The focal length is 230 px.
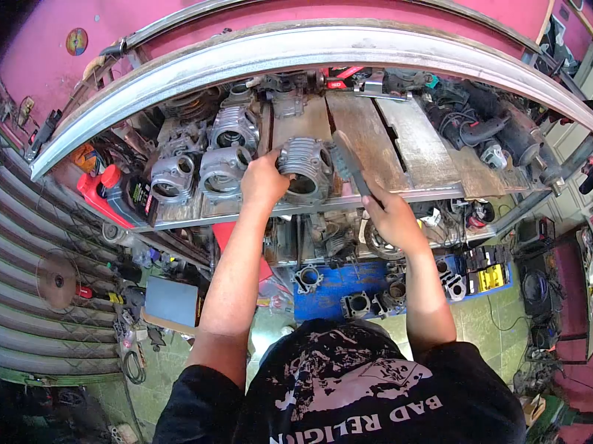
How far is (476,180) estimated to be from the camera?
0.49 m

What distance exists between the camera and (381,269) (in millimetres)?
988

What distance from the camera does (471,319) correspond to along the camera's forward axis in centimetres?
118.9

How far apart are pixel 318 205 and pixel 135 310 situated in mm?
1884

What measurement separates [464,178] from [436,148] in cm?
12.0

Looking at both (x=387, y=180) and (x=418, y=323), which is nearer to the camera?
(x=418, y=323)

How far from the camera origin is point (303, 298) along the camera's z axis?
99.3 cm

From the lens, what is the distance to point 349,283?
989 mm

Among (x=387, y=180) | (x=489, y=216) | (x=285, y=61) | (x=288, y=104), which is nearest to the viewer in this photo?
(x=285, y=61)

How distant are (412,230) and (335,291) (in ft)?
2.34

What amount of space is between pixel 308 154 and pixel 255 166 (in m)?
0.11

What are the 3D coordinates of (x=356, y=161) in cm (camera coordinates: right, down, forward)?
(11.7, -12.0, 43.1)

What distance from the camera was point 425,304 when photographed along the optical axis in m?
0.32

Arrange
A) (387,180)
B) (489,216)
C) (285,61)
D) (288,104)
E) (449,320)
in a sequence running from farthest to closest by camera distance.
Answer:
(489,216)
(288,104)
(387,180)
(449,320)
(285,61)

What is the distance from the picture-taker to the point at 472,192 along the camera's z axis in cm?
47.7

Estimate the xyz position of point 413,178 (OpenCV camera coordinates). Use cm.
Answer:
(29.6, -11.2, 52.0)

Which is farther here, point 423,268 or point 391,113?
point 391,113

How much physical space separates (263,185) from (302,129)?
1.063 ft

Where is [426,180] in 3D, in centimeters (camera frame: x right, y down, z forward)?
(33.1, -10.8, 51.1)

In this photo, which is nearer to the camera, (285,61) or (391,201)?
(285,61)

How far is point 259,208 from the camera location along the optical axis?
0.38 metres

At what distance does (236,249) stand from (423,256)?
11.94 inches

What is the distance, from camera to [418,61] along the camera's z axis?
171 mm
